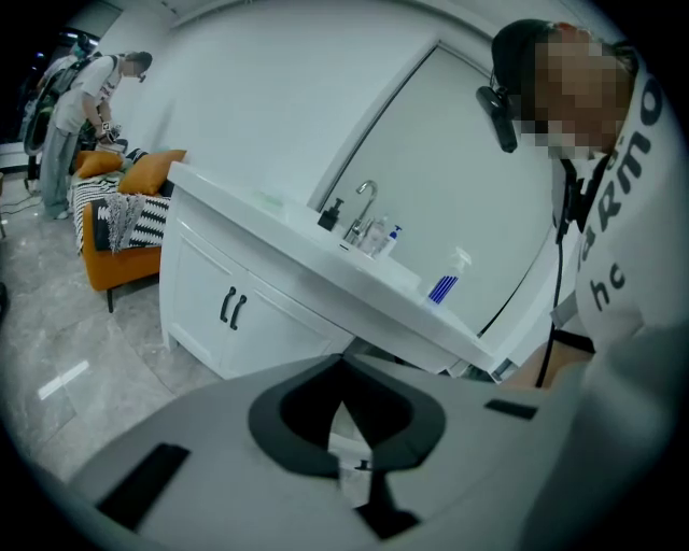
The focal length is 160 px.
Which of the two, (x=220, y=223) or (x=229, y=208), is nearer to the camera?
(x=229, y=208)

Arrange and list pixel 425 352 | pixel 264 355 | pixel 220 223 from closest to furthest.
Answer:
pixel 220 223
pixel 425 352
pixel 264 355

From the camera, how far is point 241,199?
0.266 m

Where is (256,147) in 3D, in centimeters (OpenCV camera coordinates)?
(-46.0, -68.5, 69.0)

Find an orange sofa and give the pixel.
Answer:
(131, 265)

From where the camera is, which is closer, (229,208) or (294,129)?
(229,208)

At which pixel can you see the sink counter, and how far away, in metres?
(324,259), 0.277 metres

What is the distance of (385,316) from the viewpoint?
33.2cm

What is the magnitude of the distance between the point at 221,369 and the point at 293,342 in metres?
0.372

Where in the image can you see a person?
(81,109)

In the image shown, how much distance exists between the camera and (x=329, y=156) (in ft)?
2.223

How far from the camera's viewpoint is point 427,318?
292mm

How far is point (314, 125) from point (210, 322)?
957 millimetres

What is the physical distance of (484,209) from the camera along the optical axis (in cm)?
79.9

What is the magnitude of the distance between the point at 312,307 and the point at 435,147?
3.624 ft

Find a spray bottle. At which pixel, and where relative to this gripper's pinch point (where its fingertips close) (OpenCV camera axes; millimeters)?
[449, 279], offset (418, -32, 465)

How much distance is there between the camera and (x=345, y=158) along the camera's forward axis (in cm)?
79.5

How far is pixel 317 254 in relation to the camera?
0.275 metres

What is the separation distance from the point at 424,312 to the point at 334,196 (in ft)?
2.714

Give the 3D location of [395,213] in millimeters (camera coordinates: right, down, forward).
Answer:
(311, -350, 883)

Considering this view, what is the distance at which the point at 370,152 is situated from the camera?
80.0 cm

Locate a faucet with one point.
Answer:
(365, 206)
